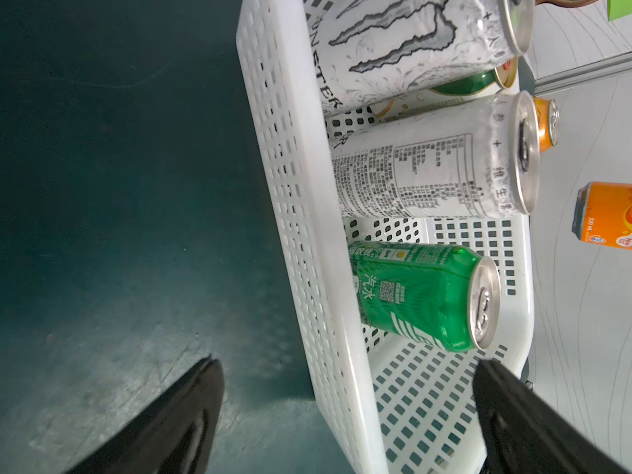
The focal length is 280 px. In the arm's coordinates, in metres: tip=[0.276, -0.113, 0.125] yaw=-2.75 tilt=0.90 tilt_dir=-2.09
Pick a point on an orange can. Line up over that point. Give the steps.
Orange can: at (622, 215)
Going straight down, the gripper lands at: (221, 306)
Offset right in the image ≈ 0.321 m
Offset up in the image ≈ 0.056 m
Image right, in the arm's axes = (cos(yaw), sin(yaw)) = (cos(-2.75), sin(-2.75)) = (-0.924, -0.382)
Image up, in the arm's axes = (-sin(yaw), cos(yaw)) = (0.382, -0.924)
Move = offset right · image right + offset up · image up = 0.321 · (-0.924, -0.382) + 0.056 · (0.382, -0.924) = (-0.275, -0.174) m
Target = tip + move = (0.276, -0.113) + (-0.275, -0.174) = (0.001, -0.287) m
Length of the move = √((-0.275)² + (-0.174)²) = 0.325 m
Lined up already (within 0.02 m)? 0.325 ≥ 0.02, so no
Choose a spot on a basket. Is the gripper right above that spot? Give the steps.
Basket: at (393, 395)
Going straight down, the gripper lands at: (221, 306)
Offset right in the image ≈ 0.131 m
Offset up in the image ≈ -0.089 m
Image right, in the arm's axes = (cos(yaw), sin(yaw)) = (cos(-2.75), sin(-2.75)) = (-0.924, -0.382)
Image up, in the arm's axes = (-sin(yaw), cos(yaw)) = (0.382, -0.924)
Move = offset right · image right + offset up · image up = 0.131 · (-0.924, -0.382) + (-0.089) · (0.382, -0.924) = (-0.155, 0.032) m
Target = tip + move = (0.276, -0.113) + (-0.155, 0.032) = (0.121, -0.081) m
Length of the move = √((-0.155)² + 0.032²) = 0.158 m
Lined up (within 0.02 m)? 0.158 ≥ 0.02, so no
